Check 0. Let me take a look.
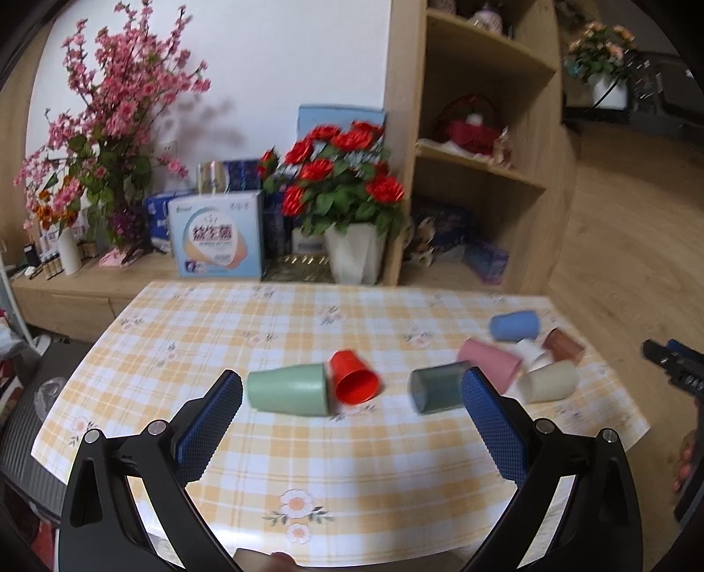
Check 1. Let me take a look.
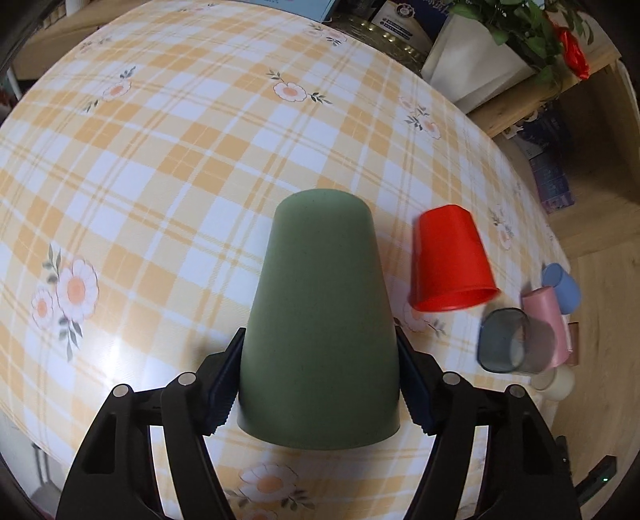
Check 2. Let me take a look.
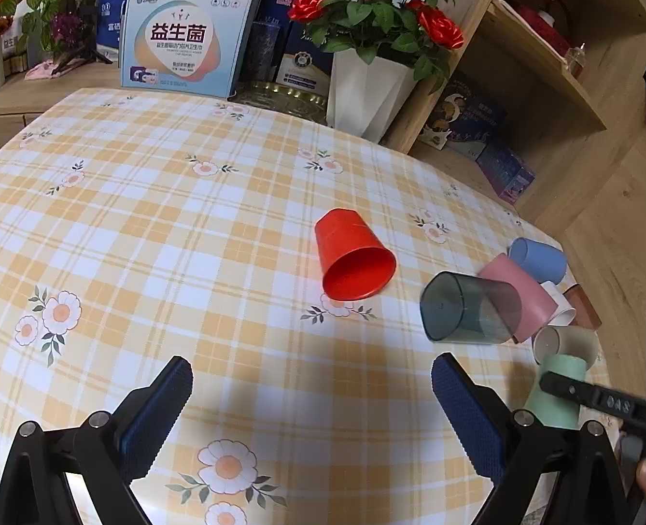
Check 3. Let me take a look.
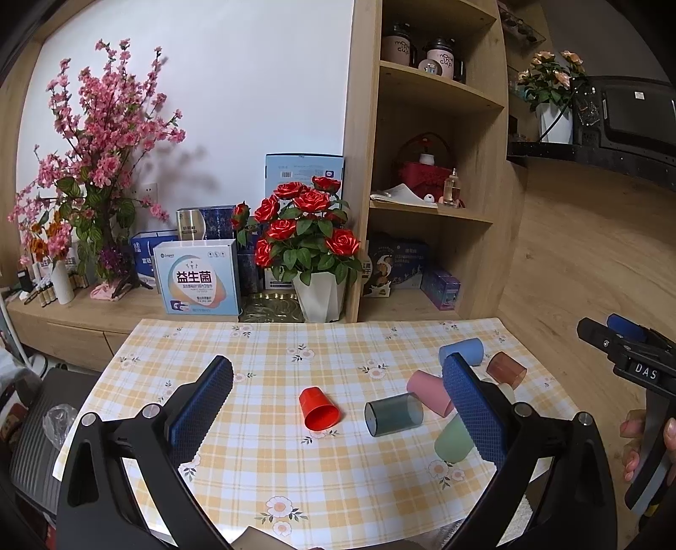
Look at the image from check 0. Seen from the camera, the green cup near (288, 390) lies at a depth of 31.9 centimetres.
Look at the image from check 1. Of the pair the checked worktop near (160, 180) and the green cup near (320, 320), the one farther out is the checked worktop.
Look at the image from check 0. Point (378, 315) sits 58.5 centimetres from the camera.
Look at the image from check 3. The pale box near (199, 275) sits 73.1 centimetres from the camera.
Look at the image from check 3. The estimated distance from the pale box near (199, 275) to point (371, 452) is 68.0 centimetres.
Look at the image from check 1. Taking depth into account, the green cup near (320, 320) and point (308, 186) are 11.2 centimetres apart.
